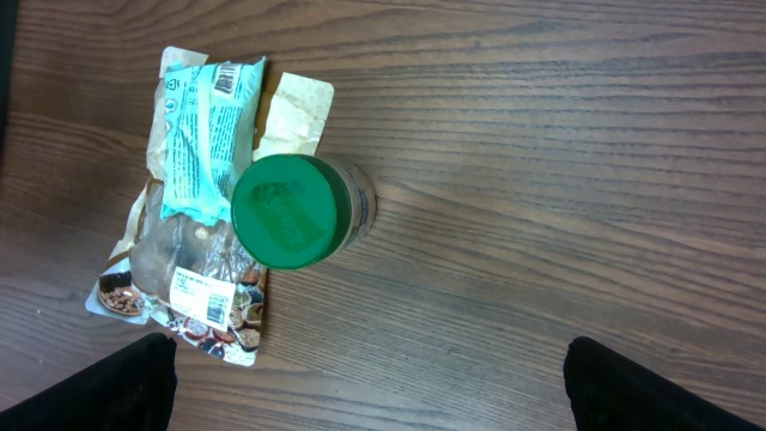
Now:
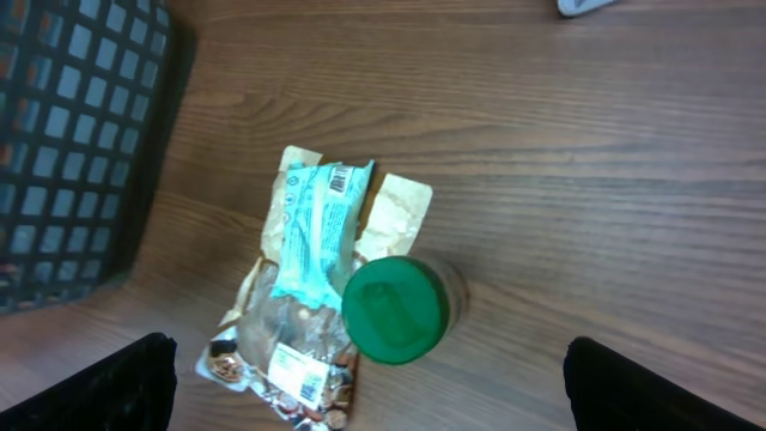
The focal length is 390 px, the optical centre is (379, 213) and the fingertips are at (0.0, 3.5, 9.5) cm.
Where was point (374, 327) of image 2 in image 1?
[267, 232]
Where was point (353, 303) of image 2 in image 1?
[243, 208]
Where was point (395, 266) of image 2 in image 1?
[285, 163]
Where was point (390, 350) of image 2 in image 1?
[287, 254]
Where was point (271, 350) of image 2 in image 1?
[169, 276]
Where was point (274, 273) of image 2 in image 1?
[161, 191]
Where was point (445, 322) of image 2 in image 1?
[346, 221]
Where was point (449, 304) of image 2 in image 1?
[350, 202]
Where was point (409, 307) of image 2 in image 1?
[304, 207]
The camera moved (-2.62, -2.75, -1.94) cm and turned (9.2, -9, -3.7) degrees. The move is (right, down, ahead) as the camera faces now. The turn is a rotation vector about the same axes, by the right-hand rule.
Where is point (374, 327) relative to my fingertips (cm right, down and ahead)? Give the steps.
Same point in image 1: (267, 232)
Lens distortion: small
Corrected for the turn = (267, 232) rotated by (-9.2, 9, 3.7) degrees = (327, 289)
Shift in x = 327 - 374 = -47 px
Pixels from centre = 327 - 379 = -52 px
Depth = (focal length × move right - pixels from centre × move ahead) / shift = (390 × (-2.62) - (-52) × (-1.94)) / (-47) = (-1021.8 - 100.88) / (-47) = -1122.68 / (-47) = 23.9 cm
Right of the camera = (x - centre x) × depth / focal length = (374 - 379) × 23.9 / 390 = -0.3 cm
Down from the camera = (y - centre y) × depth / focal length = (327 - 213) × 23.9 / 390 = 7.0 cm
Offset = (right, down, depth) - fingertips = (-0.3, 7.0, 23.9) - (0.0, 3.5, 9.5) = (-0.3, 3.5, 14.4) cm
Between the fingers? no
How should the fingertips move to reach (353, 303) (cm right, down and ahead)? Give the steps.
Same point in image 1: (243, 208)
Lens distortion: small
Corrected for the turn = (243, 208) rotated by (-9.2, 9, 3.7) degrees = (306, 263)
Shift in x = 306 - 353 = -47 px
Pixels from centre = 306 - 379 = -73 px
Depth = (focal length × move right - pixels from centre × move ahead) / shift = (390 × (-2.62) - (-73) × (-1.94)) / (-47) = (-1021.8 - 141.62) / (-47) = -1163.42 / (-47) = 24.8 cm
Right of the camera = (x - centre x) × depth / focal length = (353 - 379) × 24.8 / 390 = -1.7 cm
Down from the camera = (y - centre y) × depth / focal length = (303 - 213) × 24.8 / 390 = 5.7 cm
Offset = (right, down, depth) - fingertips = (-1.7, 5.7, 24.8) - (0.0, 3.5, 9.5) = (-1.7, 2.2, 15.3) cm
Between the fingers? no
